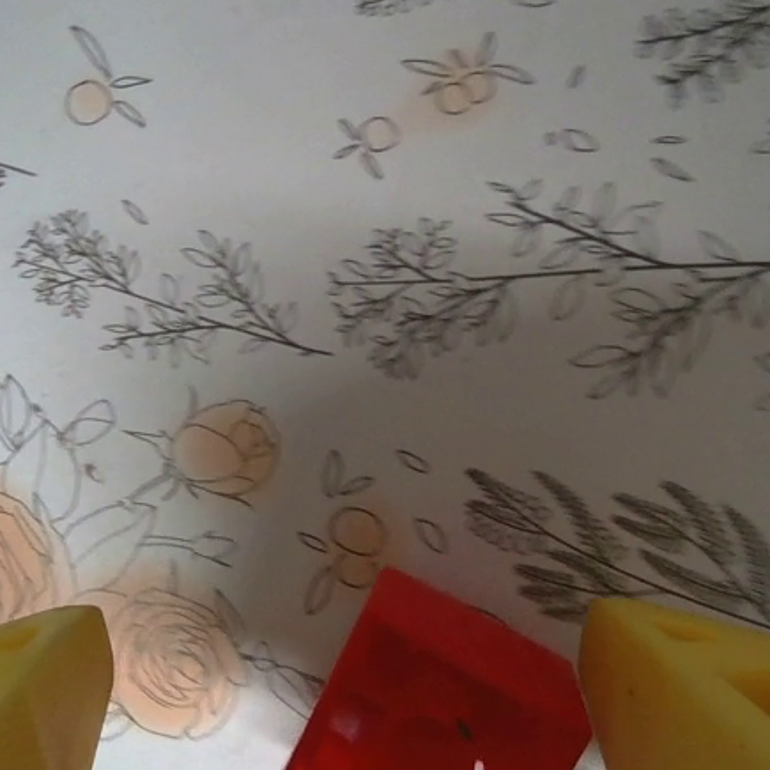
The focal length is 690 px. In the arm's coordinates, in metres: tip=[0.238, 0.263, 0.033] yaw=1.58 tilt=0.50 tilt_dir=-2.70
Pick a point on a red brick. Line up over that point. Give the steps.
Red brick: at (431, 700)
Going straight down, the gripper lands at: (346, 634)
Offset right in the image ≈ 0.012 m
Offset up in the image ≈ -0.006 m
Image right, in the arm's axes = (cos(yaw), sin(yaw)) = (cos(1.58), sin(1.58)) = (-0.009, 1.000)
Image up, in the arm's axes = (-sin(yaw), cos(yaw)) = (-1.000, -0.009)
Move = offset right × image right + offset up × image up = 0.012 × (-0.009, 1.000) + (-0.006) × (-1.000, -0.009) = (0.006, 0.012) m
Goal = tip + move = (0.238, 0.263) + (0.006, 0.012) = (0.244, 0.275) m
Length of the move = √(0.006² + 0.012²) = 0.013 m
Lined up already (within 0.02 m)? 0.013 < 0.02, so yes
